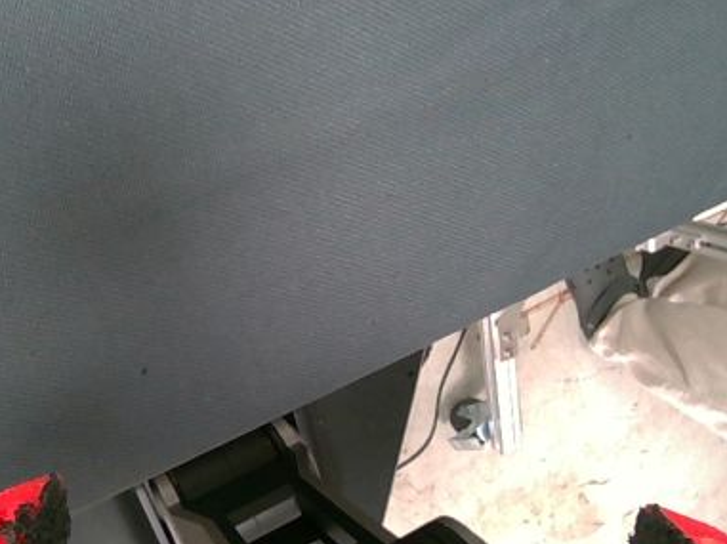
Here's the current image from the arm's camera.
By my estimate, point (466, 23) is 18.5 centimetres from the camera.
The real-world distance between point (25, 285) and point (539, 210) is approximately 13.4 centimetres.
Point (626, 333) sits 132.3 centimetres from the camera.
Point (498, 352) has a depth from the camera of 127.7 centimetres.
The distance of point (403, 296) from point (466, 23) is about 6.8 centimetres.
Point (25, 285) has a depth from the camera of 14.9 centimetres.
Point (403, 296) appears at a camera distance of 19.7 centimetres.
